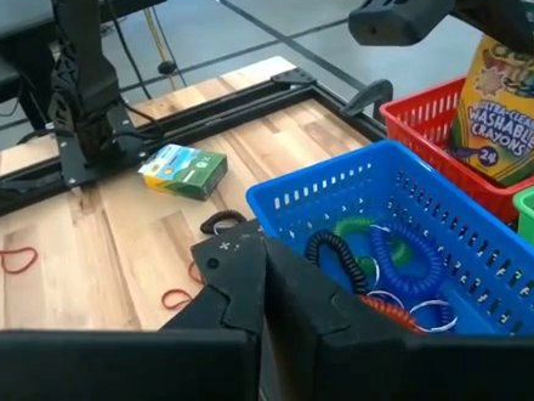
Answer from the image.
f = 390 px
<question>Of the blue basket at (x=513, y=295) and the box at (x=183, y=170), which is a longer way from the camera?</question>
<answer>The farther one is the box.</answer>
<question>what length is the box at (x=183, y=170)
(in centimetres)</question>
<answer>My estimate is 11.3 centimetres.</answer>
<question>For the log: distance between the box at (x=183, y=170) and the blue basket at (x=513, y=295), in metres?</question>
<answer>About 0.407 metres, straight-line.</answer>
